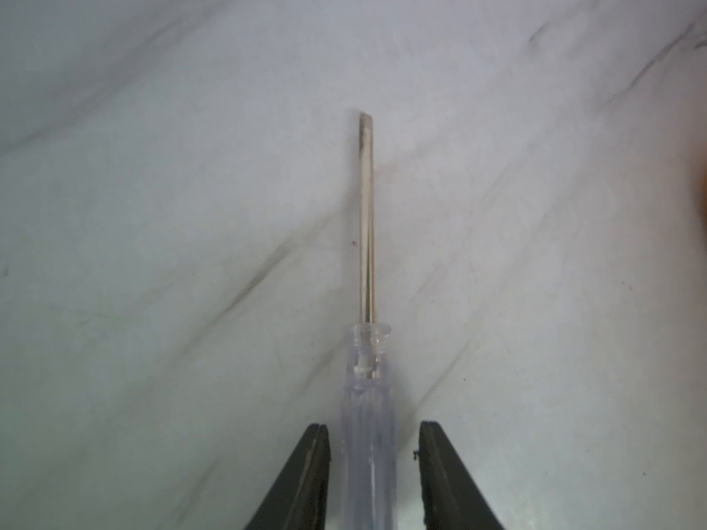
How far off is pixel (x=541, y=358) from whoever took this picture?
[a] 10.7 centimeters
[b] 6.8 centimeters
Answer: [a] 10.7 centimeters
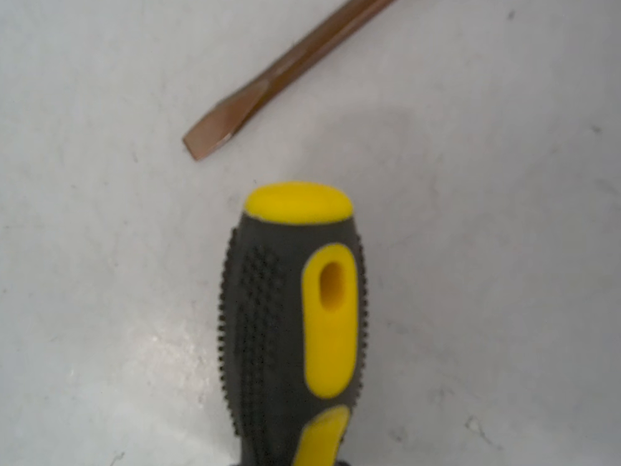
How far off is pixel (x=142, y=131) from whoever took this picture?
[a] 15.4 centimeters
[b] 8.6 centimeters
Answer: [b] 8.6 centimeters
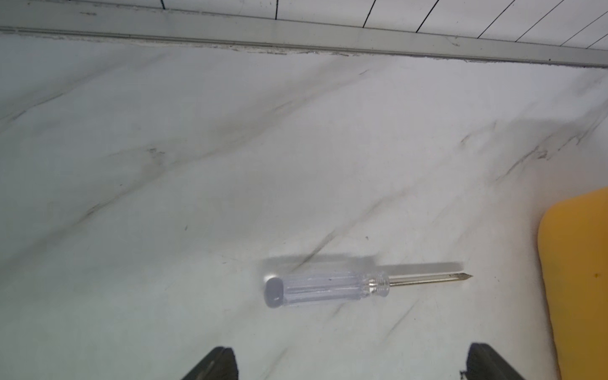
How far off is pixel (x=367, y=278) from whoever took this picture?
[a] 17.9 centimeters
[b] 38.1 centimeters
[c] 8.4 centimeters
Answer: [a] 17.9 centimeters
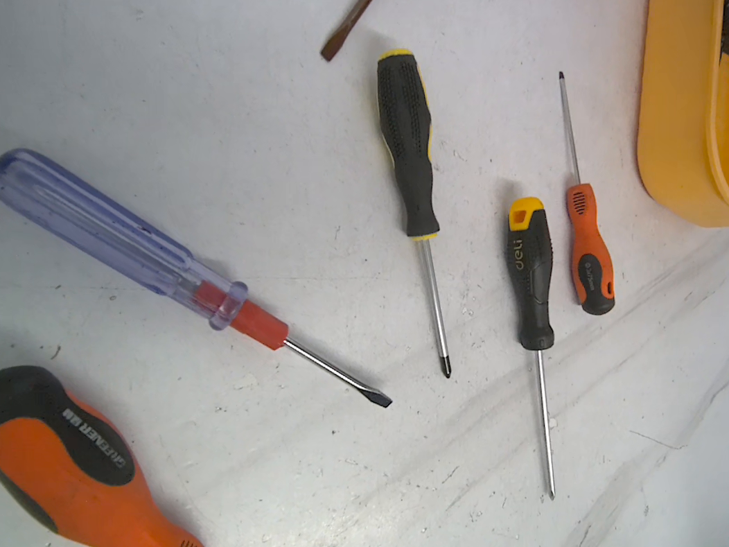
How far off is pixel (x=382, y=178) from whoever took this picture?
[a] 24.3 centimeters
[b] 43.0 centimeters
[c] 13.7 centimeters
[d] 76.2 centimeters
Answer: [a] 24.3 centimeters
